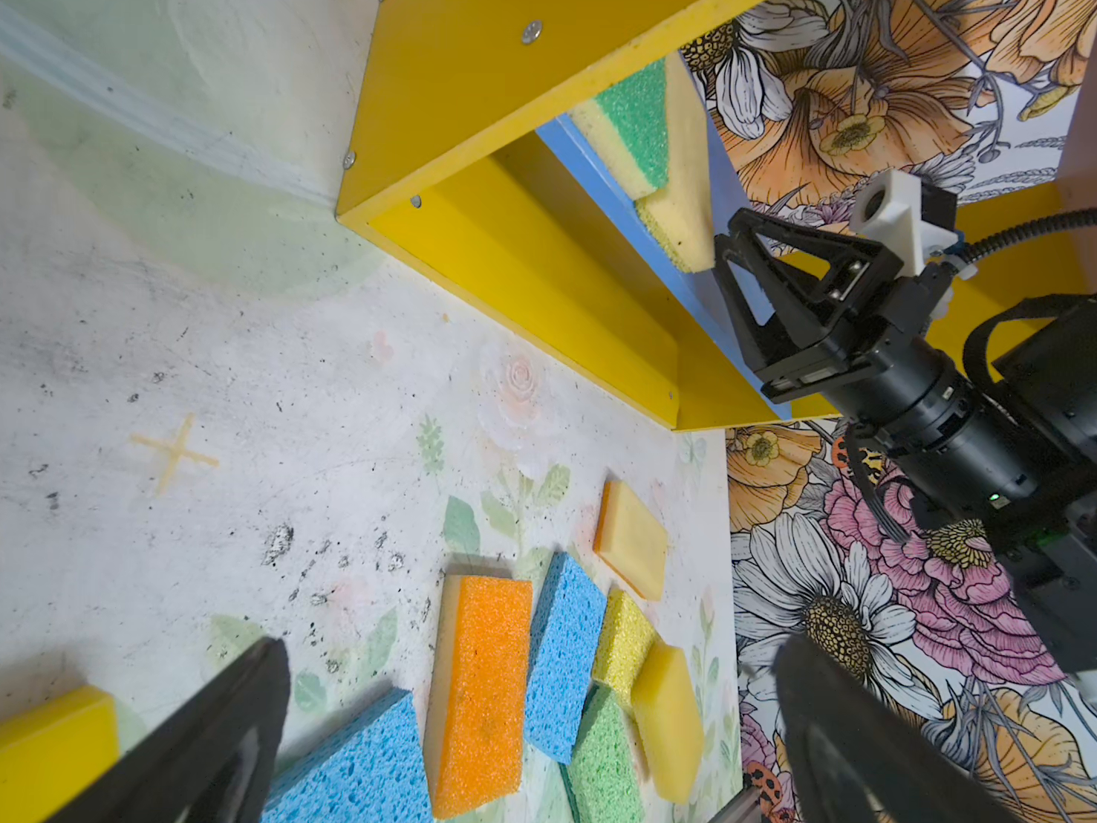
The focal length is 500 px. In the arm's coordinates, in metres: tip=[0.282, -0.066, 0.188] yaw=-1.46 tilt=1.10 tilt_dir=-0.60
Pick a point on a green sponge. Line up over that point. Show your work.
Green sponge: at (599, 778)
Where the gripper would land: (169, 603)
Error right in the image ≈ 0.316 m
Error up in the image ≈ -0.150 m
Image right, in the arm's axes = (cos(yaw), sin(yaw)) = (cos(-1.46), sin(-1.46)) = (0.111, -0.994)
Image up, in the arm's axes = (-sin(yaw), cos(yaw)) = (0.994, 0.111)
Move = error right × image right + error up × image up = 0.316 × (0.111, -0.994) + (-0.150) × (0.994, 0.111) = (-0.114, -0.331) m
Target = tip + move = (0.282, -0.066) + (-0.114, -0.331) = (0.168, -0.397) m
Length of the move = √((-0.114)² + (-0.331)²) = 0.350 m
Lined up to begin with (within 0.02 m)? 0.350 ≥ 0.02, so no
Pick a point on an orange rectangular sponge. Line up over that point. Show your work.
Orange rectangular sponge: at (486, 614)
Where the gripper would land: (169, 603)
Error right in the image ≈ 0.167 m
Error up in the image ≈ -0.021 m
Image right, in the arm's axes = (cos(yaw), sin(yaw)) = (cos(-1.46), sin(-1.46)) = (0.111, -0.994)
Image up, in the arm's axes = (-sin(yaw), cos(yaw)) = (0.994, 0.111)
Move = error right × image right + error up × image up = 0.167 × (0.111, -0.994) + (-0.021) × (0.994, 0.111) = (-0.002, -0.168) m
Target = tip + move = (0.282, -0.066) + (-0.002, -0.168) = (0.280, -0.234) m
Length of the move = √((-0.002)² + (-0.168)²) = 0.168 m
Lined up to begin with (within 0.02 m)? 0.168 ≥ 0.02, so no
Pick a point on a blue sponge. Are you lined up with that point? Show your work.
Blue sponge: at (570, 602)
Where the gripper would land: (169, 603)
Error right in the image ≈ 0.275 m
Error up in the image ≈ -0.024 m
Image right, in the arm's axes = (cos(yaw), sin(yaw)) = (cos(-1.46), sin(-1.46)) = (0.111, -0.994)
Image up, in the arm's axes = (-sin(yaw), cos(yaw)) = (0.994, 0.111)
Move = error right × image right + error up × image up = 0.275 × (0.111, -0.994) + (-0.024) × (0.994, 0.111) = (0.007, -0.276) m
Target = tip + move = (0.282, -0.066) + (0.007, -0.276) = (0.289, -0.342) m
Length of the move = √(0.007² + (-0.276)²) = 0.276 m
Lined up (within 0.02 m)? 0.276 ≥ 0.02, so no
